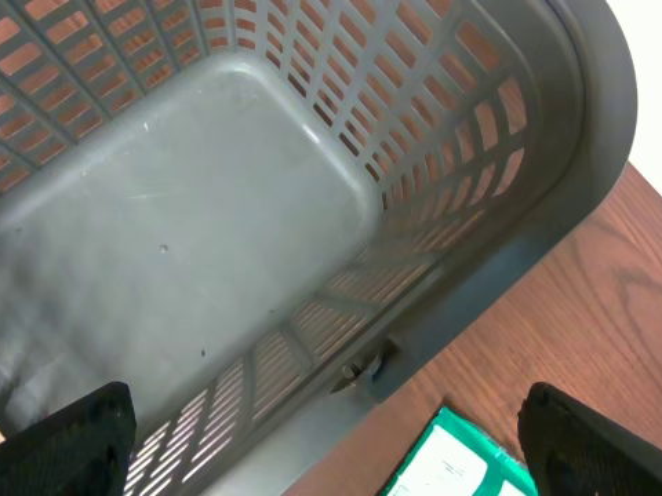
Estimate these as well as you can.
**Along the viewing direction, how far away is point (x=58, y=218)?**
Point (x=58, y=218) sits about 0.392 meters away.

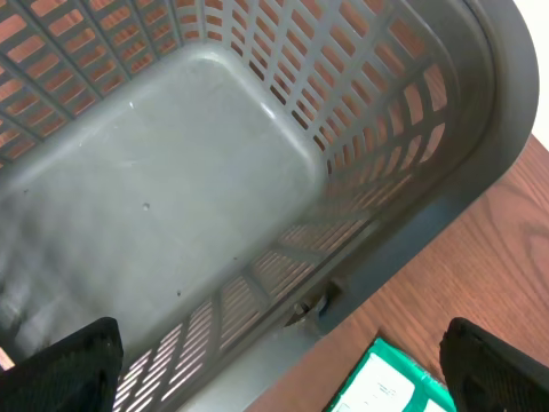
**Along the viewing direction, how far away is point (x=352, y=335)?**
Point (x=352, y=335) sits about 0.421 meters away.

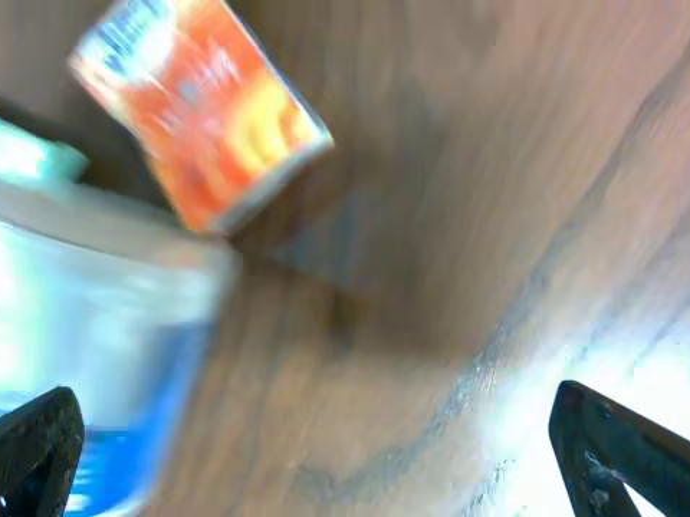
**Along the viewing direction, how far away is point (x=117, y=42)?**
Point (x=117, y=42) sits about 0.140 meters away.

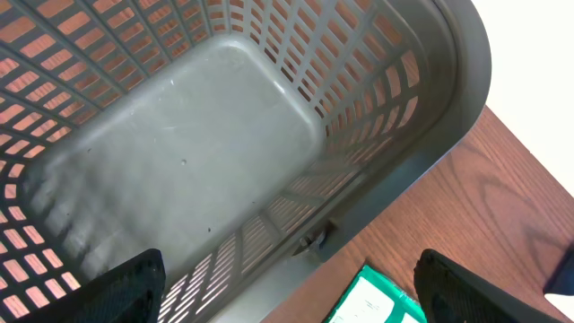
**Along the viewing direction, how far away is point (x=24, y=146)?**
Point (x=24, y=146) sits about 0.350 meters away.

